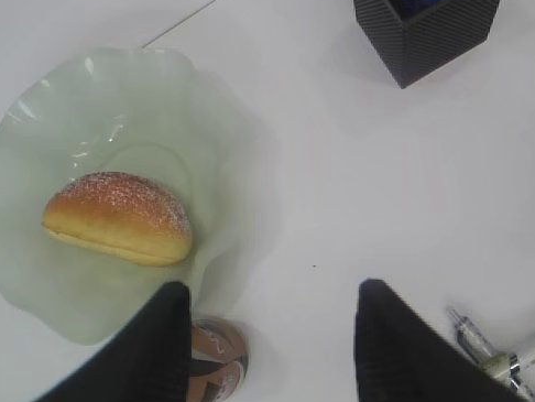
* **sideways move to the bread located at <118, 214>:** Left by 4 in.
* **gripper tip distance to the pen holder located at <413, 41>:** 10 in.
* **the plate located at <130, 111> left-right relation to gripper:** Left.
* **the plate located at <130, 111> depth value:** 18 in.
